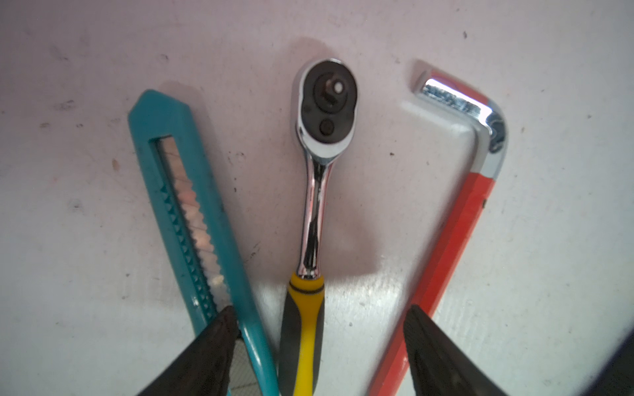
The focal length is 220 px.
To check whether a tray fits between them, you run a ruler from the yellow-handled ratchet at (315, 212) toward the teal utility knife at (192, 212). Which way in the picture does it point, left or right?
Left.
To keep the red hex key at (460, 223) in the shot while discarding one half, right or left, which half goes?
Left.
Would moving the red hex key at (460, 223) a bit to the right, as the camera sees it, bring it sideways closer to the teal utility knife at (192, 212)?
No.
